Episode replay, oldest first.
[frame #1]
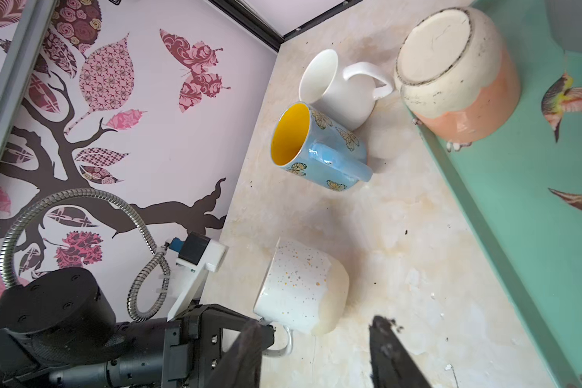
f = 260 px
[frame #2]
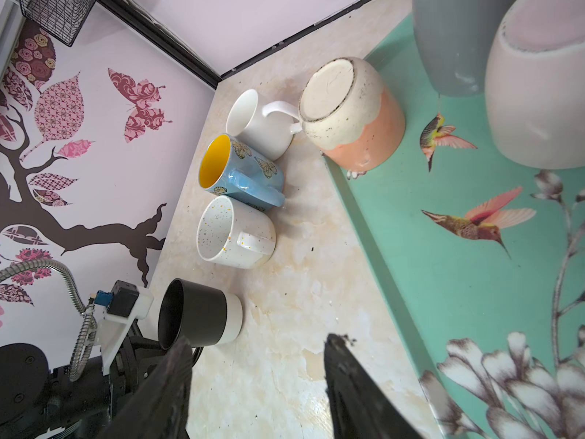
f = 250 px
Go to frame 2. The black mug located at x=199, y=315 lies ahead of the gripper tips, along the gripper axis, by 6.9 inches.
